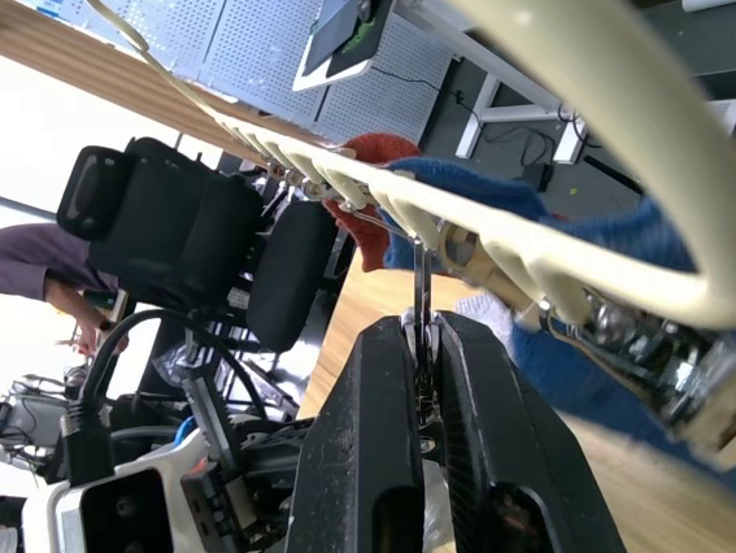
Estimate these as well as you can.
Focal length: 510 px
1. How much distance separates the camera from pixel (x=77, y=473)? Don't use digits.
one hundred eighty-eight millimetres
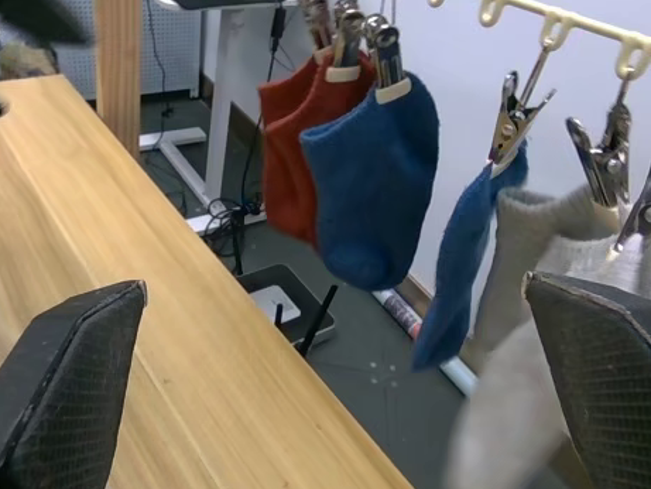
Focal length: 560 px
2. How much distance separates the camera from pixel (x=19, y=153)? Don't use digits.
five hundred forty-one millimetres
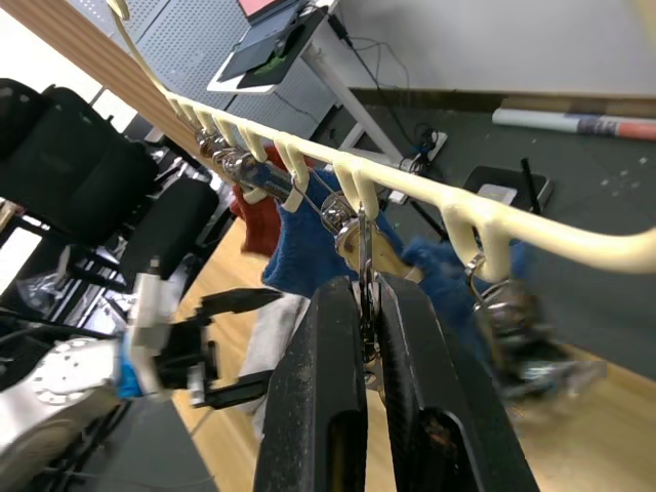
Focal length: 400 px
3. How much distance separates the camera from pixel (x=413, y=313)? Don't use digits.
seventy-seven millimetres
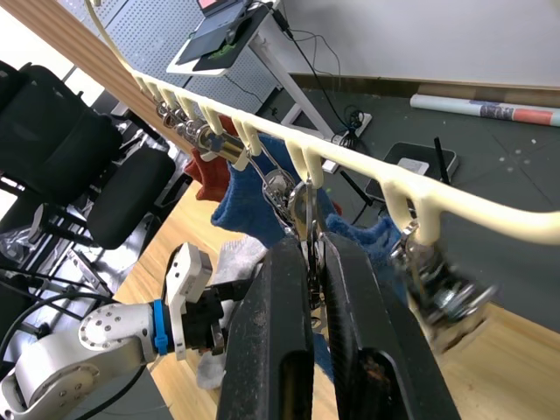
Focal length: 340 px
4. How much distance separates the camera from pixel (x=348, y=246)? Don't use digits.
eighty-seven millimetres
